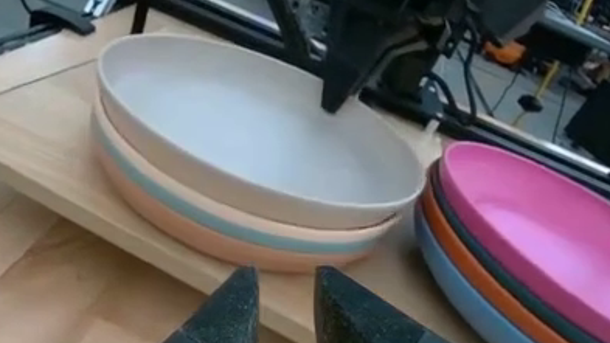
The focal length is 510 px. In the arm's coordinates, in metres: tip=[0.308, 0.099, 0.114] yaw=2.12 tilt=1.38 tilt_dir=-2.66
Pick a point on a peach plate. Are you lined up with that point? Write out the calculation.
Peach plate: at (266, 233)
Going straight down, the gripper lands: below the picture
Error right in the picture: about 0.018 m
Error up in the picture: about 0.097 m
Picture right, in the arm's axes = (cos(yaw), sin(yaw)) = (cos(2.12), sin(2.12)) = (-0.522, 0.853)
Picture up, in the arm's axes = (-sin(yaw), cos(yaw)) = (-0.853, -0.522)
Move = error right * picture right + error up * picture up = 0.018 * (-0.522, 0.853) + 0.097 * (-0.853, -0.522) = (-0.092, -0.035) m
Goal = tip + move = (0.308, 0.099) + (-0.092, -0.035) = (0.216, 0.064) m
Length of the move = sqrt((-0.092)^2 + (-0.035)^2) = 0.098 m
Lined up (within 0.02 m)? 0.098 >= 0.02, so no
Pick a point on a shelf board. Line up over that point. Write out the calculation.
Shelf board: at (17, 132)
Going straight down, the gripper lands: below the picture
Error right in the picture: about -0.109 m
Error up in the picture: about 0.156 m
Picture right, in the arm's axes = (cos(yaw), sin(yaw)) = (cos(2.12), sin(2.12)) = (-0.522, 0.853)
Picture up, in the arm's axes = (-sin(yaw), cos(yaw)) = (-0.853, -0.522)
Move = error right * picture right + error up * picture up = -0.109 * (-0.522, 0.853) + 0.156 * (-0.853, -0.522) = (-0.076, -0.174) m
Goal = tip + move = (0.308, 0.099) + (-0.076, -0.174) = (0.232, -0.075) m
Length of the move = sqrt((-0.076)^2 + (-0.174)^2) = 0.190 m
Already lined up (within 0.02 m)? 0.190 >= 0.02, so no
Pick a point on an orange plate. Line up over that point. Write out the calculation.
Orange plate: at (492, 291)
Going straight down, the gripper lands: below the picture
Error right in the picture: about 0.123 m
Error up in the picture: about 0.086 m
Picture right, in the arm's axes = (cos(yaw), sin(yaw)) = (cos(2.12), sin(2.12)) = (-0.522, 0.853)
Picture up, in the arm's axes = (-sin(yaw), cos(yaw)) = (-0.853, -0.522)
Move = error right * picture right + error up * picture up = 0.123 * (-0.522, 0.853) + 0.086 * (-0.853, -0.522) = (-0.138, 0.060) m
Goal = tip + move = (0.308, 0.099) + (-0.138, 0.060) = (0.170, 0.159) m
Length of the move = sqrt((-0.138)^2 + 0.060^2) = 0.150 m
Already lined up (within 0.02 m)? 0.150 >= 0.02, so no
